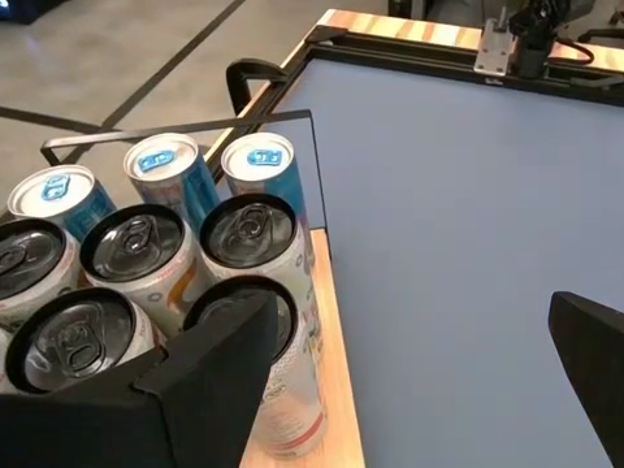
<question>What tool-frame translation puts the tip on the black-top can at x=90, y=330, in cm?</question>
<answer>About 14.2 centimeters to the left, 5.0 centimeters down and 6.9 centimeters forward.</answer>
<question>Tell me the gap between the fingertips and the white canned beverage at x=17, y=264. (in cm)</question>
<answer>About 21.6 centimeters from the white canned beverage at x=17, y=264.</answer>
